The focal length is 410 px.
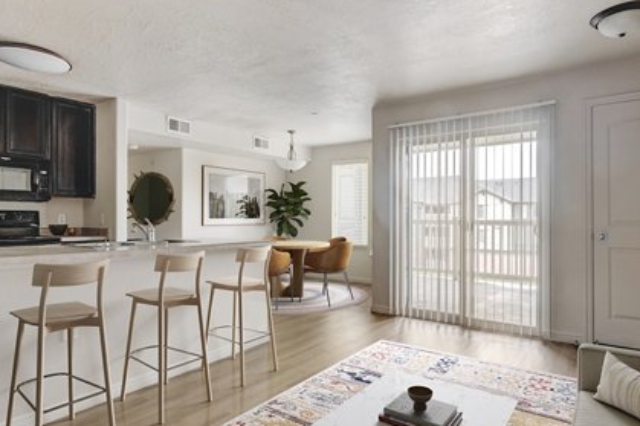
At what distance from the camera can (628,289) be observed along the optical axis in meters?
3.58

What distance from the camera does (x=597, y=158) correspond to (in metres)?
3.70

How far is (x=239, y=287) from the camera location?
311cm

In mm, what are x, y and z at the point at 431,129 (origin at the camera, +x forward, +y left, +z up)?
(4650, -1257, 945)

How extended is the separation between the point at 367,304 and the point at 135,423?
361 cm

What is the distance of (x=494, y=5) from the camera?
266cm

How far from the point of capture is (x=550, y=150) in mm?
3919

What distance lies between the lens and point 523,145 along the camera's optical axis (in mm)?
4080

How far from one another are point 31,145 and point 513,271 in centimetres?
512

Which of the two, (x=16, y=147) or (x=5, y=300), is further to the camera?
(x=16, y=147)

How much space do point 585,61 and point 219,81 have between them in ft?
11.2

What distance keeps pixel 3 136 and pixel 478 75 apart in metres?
4.70

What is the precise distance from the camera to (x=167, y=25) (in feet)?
9.85

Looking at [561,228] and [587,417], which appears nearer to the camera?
[587,417]

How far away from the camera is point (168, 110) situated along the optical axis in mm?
5307

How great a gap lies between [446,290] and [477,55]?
244cm

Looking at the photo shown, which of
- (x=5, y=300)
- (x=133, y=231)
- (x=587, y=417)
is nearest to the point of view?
(x=587, y=417)

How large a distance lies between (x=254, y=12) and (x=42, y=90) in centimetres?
307

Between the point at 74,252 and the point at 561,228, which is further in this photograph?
the point at 561,228

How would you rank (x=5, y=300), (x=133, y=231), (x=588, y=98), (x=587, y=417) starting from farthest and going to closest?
(x=133, y=231) → (x=588, y=98) → (x=5, y=300) → (x=587, y=417)

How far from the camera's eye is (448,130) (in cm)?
453

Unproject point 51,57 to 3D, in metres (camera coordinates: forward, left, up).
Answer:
(3.38, 2.18, 1.26)

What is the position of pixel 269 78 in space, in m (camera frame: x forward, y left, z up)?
(4.11, 0.50, 1.33)
